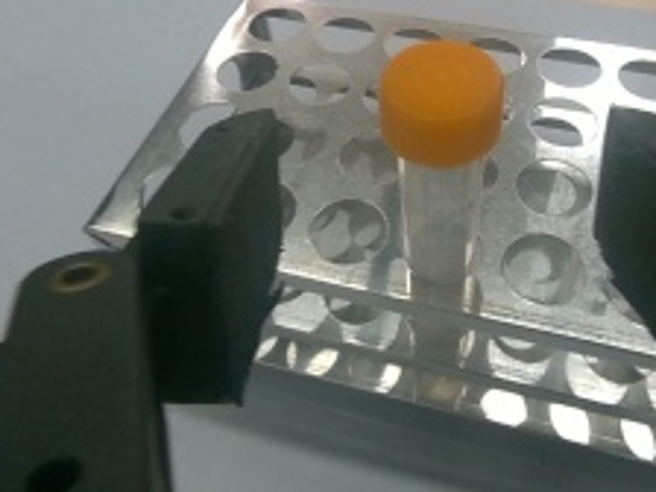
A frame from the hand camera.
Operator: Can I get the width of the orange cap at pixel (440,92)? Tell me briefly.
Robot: The real width of the orange cap at pixel (440,92) is roughly 1.9 cm.
